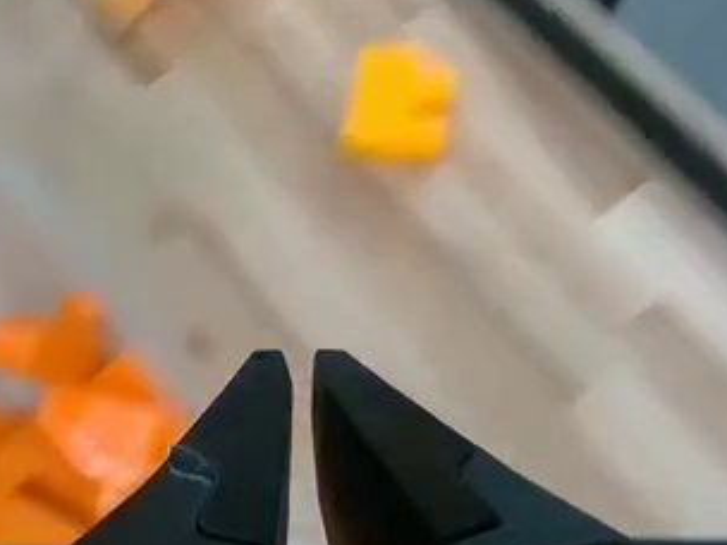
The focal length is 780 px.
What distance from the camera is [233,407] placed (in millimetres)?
84

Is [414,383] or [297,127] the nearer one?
[414,383]

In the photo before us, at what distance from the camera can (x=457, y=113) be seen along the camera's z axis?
0.49 m

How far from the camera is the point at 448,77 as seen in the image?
0.47 m

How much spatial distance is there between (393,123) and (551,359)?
0.526ft

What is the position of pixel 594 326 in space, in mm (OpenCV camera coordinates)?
(126, 30, 457)

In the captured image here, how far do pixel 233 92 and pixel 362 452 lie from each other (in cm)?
44.8

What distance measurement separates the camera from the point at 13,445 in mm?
392

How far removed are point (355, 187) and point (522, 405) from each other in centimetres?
15.8

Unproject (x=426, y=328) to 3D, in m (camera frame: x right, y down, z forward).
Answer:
(0.034, 0.032, 0.457)

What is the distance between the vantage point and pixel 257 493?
6.6cm

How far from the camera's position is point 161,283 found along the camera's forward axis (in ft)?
1.52

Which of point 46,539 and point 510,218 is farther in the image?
point 510,218

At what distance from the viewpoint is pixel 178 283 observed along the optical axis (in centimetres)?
46.4

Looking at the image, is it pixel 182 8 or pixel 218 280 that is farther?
pixel 182 8

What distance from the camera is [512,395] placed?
0.45 m

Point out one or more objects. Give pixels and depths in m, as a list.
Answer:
- single yellow block (400, 99): 0.462 m

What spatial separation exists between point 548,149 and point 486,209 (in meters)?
0.05
